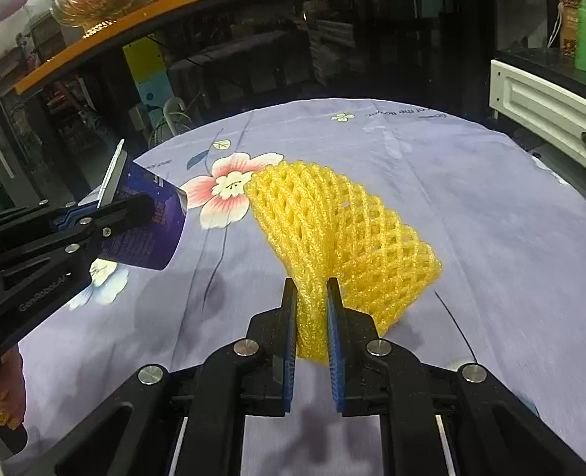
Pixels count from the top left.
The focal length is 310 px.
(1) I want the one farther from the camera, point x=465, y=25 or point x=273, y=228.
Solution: point x=465, y=25
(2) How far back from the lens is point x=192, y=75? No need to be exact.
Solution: ~133 cm
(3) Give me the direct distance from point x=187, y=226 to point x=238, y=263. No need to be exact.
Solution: ~10 cm
